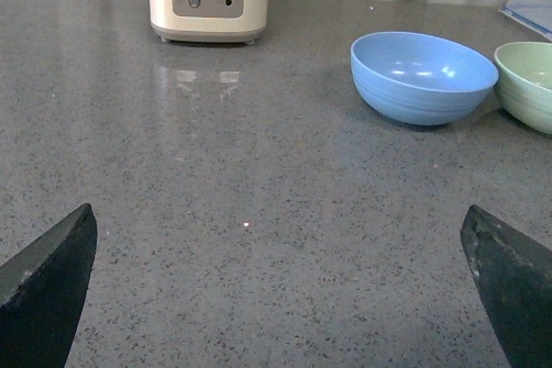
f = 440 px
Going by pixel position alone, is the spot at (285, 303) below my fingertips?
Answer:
Yes.
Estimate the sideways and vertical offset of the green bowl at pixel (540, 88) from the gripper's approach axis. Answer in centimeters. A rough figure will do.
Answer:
It's 26 centimeters to the right and 9 centimeters down.
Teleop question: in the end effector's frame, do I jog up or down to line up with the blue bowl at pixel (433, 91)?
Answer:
For pointing at the blue bowl at pixel (433, 91), the required vertical shift in the tool frame is down.
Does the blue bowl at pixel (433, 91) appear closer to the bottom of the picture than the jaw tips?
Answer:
No.
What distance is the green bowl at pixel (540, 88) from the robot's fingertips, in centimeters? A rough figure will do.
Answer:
About 39 centimeters straight-line.
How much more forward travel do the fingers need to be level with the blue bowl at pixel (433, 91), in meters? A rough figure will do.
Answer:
0.25 meters along the approach axis.
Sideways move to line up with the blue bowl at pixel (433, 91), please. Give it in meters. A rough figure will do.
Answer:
I'd say 0.16 meters to the right.
